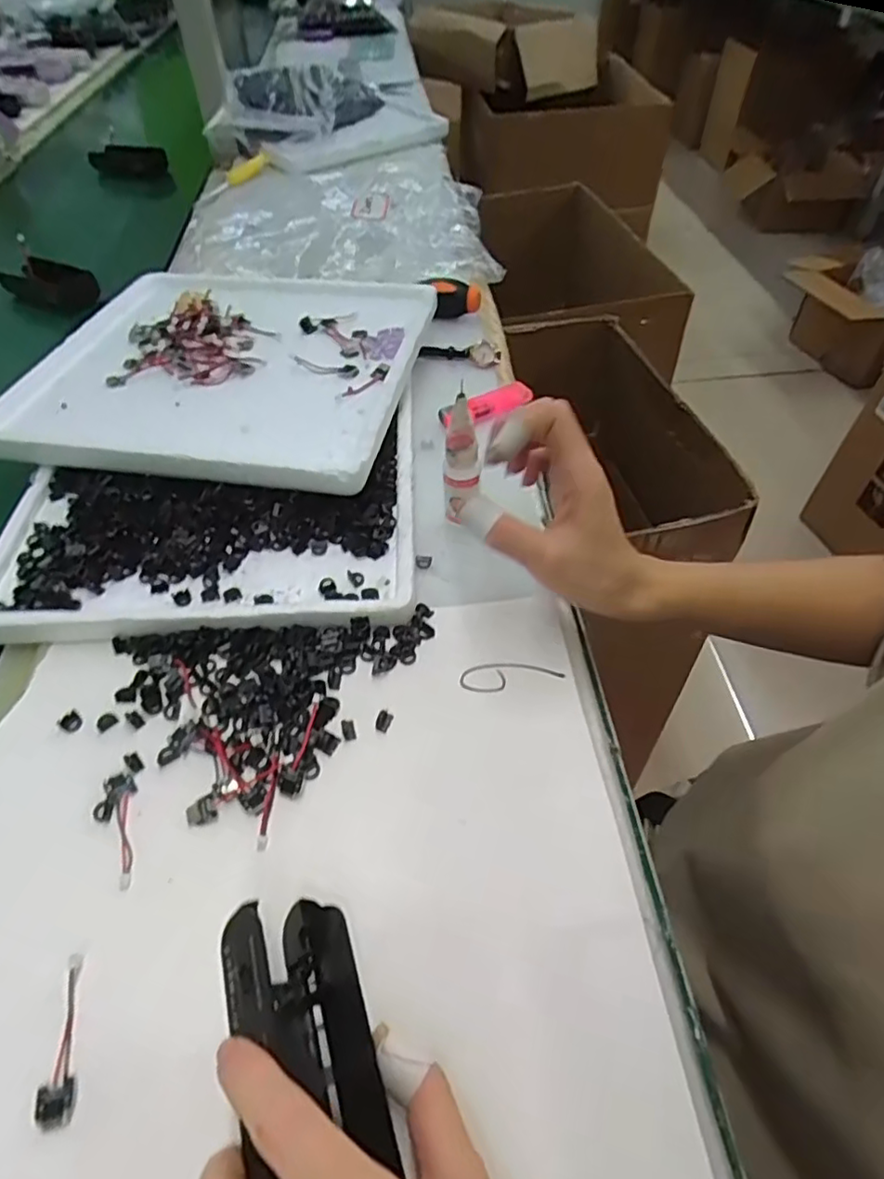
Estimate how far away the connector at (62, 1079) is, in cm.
23.3
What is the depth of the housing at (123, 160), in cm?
94.0
